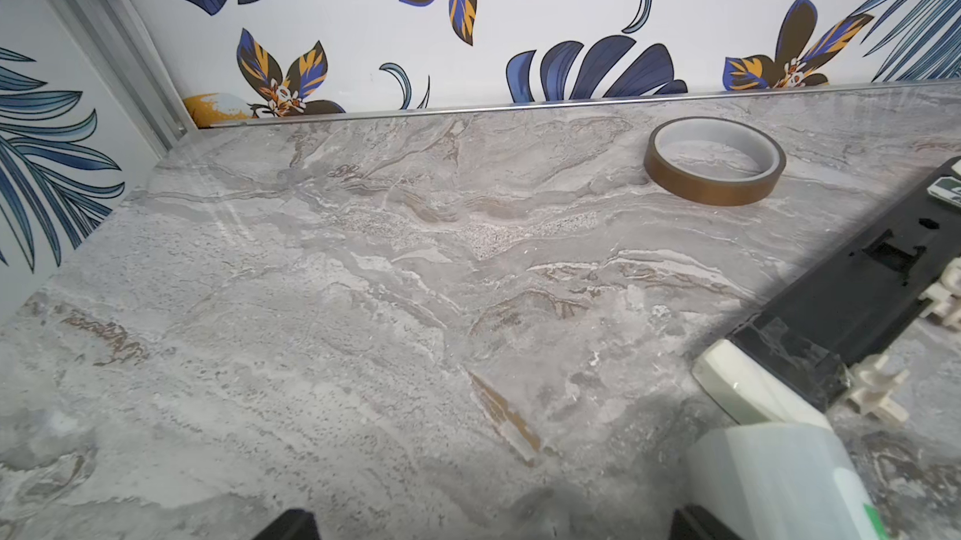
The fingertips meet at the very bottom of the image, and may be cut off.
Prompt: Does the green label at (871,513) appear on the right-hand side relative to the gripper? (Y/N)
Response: Y.

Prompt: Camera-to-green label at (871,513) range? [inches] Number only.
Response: 4.1

